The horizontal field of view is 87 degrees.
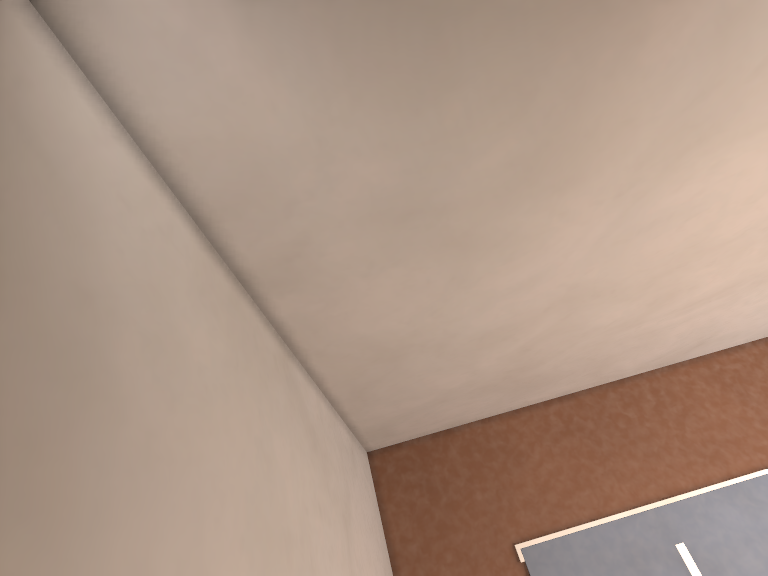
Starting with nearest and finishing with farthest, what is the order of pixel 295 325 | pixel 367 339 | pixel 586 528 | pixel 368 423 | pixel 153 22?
1. pixel 153 22
2. pixel 295 325
3. pixel 367 339
4. pixel 368 423
5. pixel 586 528

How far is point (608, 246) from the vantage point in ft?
3.293

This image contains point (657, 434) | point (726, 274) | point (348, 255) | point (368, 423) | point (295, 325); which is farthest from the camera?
point (657, 434)

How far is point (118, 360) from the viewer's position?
36.0cm

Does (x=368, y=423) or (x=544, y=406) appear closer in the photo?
(x=368, y=423)

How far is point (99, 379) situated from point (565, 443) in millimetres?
2245

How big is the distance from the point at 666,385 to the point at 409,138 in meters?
2.316

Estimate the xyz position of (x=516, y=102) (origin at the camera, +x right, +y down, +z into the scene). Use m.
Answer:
(0.194, -0.271, 0.592)

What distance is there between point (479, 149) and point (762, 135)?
0.613 meters

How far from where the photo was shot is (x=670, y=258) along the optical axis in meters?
1.146

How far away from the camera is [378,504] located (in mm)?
2042

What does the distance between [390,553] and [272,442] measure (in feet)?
5.203

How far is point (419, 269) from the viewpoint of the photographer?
883 mm

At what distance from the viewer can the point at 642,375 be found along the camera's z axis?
2241 mm

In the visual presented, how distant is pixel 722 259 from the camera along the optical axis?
124.2cm

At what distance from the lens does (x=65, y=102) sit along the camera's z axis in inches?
15.13

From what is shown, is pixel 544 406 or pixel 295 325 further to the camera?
pixel 544 406

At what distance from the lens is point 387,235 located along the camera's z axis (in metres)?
0.764

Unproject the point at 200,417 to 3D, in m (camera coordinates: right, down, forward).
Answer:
(-0.217, 0.153, 0.479)

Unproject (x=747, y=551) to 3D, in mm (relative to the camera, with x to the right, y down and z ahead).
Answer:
(1591, 1154, 1774)

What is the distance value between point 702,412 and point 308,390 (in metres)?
2.141

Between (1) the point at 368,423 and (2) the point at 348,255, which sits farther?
(1) the point at 368,423

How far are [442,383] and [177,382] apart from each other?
1.220 m
